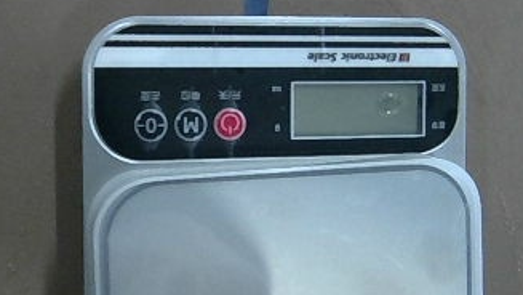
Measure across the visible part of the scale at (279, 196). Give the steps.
True size ≈ 14.5 cm
Edges: (86, 279), (480, 274)
Apparent size = √((480 - 86)² + (279 - 274)²) = 394 px
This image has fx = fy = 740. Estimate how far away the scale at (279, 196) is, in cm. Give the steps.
Depth = focal length · true size / apparent size = 740 · 14.5 / 394 = 27.2 cm
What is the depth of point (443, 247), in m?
0.275
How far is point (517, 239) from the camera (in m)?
0.321
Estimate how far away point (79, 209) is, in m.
0.283
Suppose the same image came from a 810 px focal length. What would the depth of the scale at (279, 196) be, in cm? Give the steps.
Depth = focal length · true size / apparent size = 810 · 14.5 / 394 = 29.8 cm
